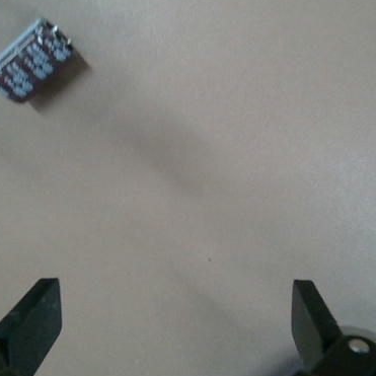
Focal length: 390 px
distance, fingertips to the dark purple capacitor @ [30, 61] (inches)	6
